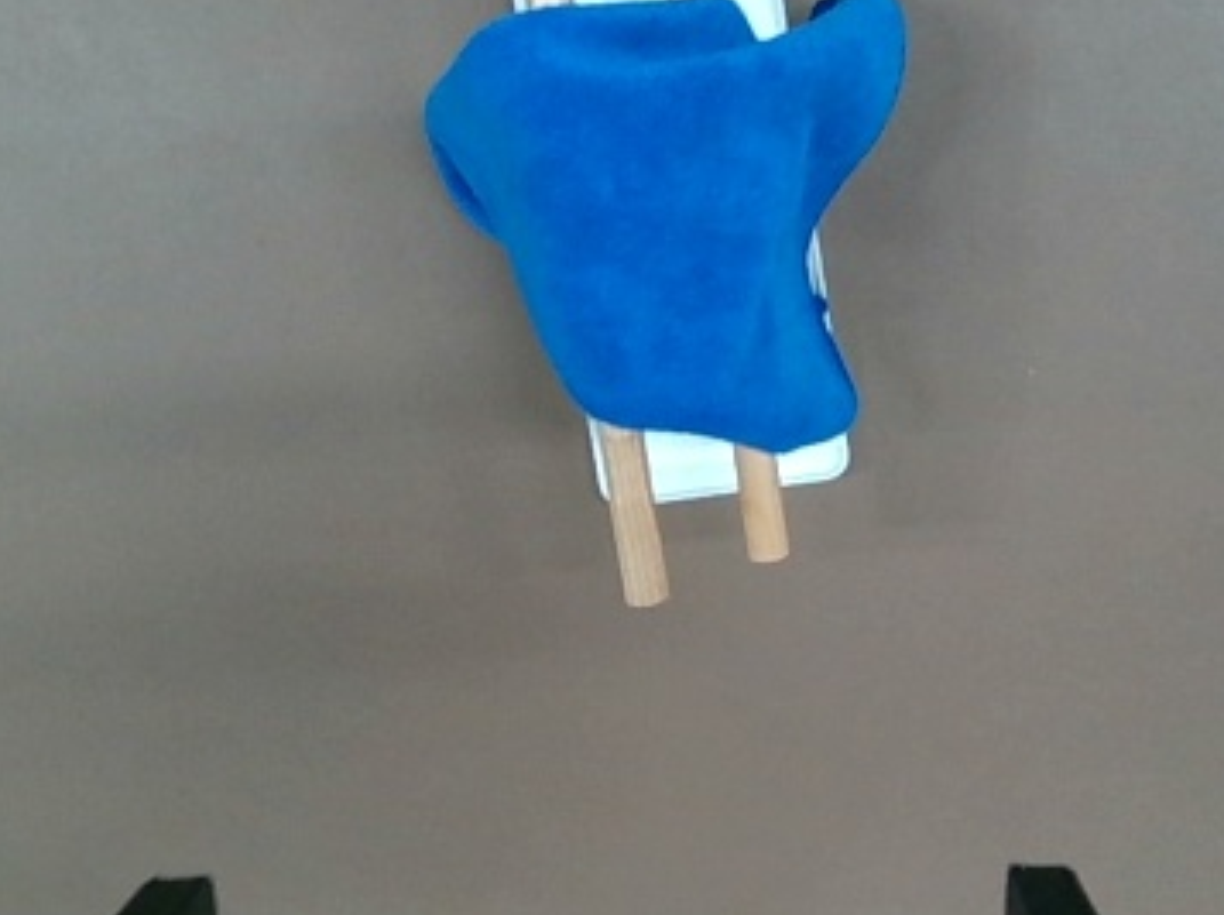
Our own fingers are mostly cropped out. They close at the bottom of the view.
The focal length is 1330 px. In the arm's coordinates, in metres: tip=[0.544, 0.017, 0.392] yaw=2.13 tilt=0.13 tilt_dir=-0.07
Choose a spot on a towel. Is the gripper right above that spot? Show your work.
Towel: pixel (663, 241)
Spot straight below the gripper: (739, 414)
Gap right in the image: about -0.022 m
Gap up in the image: about 0.059 m
Image right, in the arm's axes = (cos(yaw), sin(yaw)) = (cos(2.13), sin(2.13)) = (-0.531, 0.848)
Image up, in the arm's axes = (-sin(yaw), cos(yaw)) = (-0.848, -0.531)
Move = gap right * image right + gap up * image up = -0.022 * (-0.531, 0.848) + 0.059 * (-0.848, -0.531) = (-0.038, -0.050) m
Goal = tip + move = (0.544, 0.017) + (-0.038, -0.050) = (0.506, -0.033) m
Length of the move = sqrt((-0.038)^2 + (-0.050)^2) = 0.063 m
Lined up (within 0.02 m)? 0.063 >= 0.02, so no
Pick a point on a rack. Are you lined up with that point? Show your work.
Rack: pixel (642, 550)
Spot straight below the gripper: (739, 414)
Gap right in the image: about -0.033 m
Gap up in the image: about -0.043 m
Image right, in the arm's axes = (cos(yaw), sin(yaw)) = (cos(2.13), sin(2.13)) = (-0.531, 0.848)
Image up, in the arm's axes = (-sin(yaw), cos(yaw)) = (-0.848, -0.531)
Move = gap right * image right + gap up * image up = -0.033 * (-0.531, 0.848) + (-0.043) * (-0.848, -0.531) = (0.054, -0.005) m
Goal = tip + move = (0.544, 0.017) + (0.054, -0.005) = (0.598, 0.012) m
Length of the move = sqrt(0.054^2 + (-0.005)^2) = 0.054 m
Lined up (within 0.02 m)? 0.054 >= 0.02, so no
